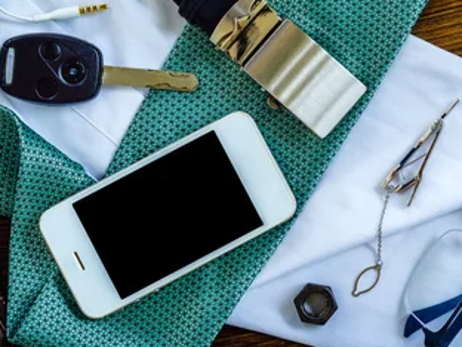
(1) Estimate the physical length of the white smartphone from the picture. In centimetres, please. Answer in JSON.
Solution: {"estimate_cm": 11.9}
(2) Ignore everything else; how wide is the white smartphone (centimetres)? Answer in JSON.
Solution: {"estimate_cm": 5.9}
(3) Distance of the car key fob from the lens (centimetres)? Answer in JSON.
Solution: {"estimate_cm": 67.2}
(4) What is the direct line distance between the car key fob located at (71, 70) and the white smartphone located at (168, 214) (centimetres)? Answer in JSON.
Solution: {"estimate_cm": 8.6}
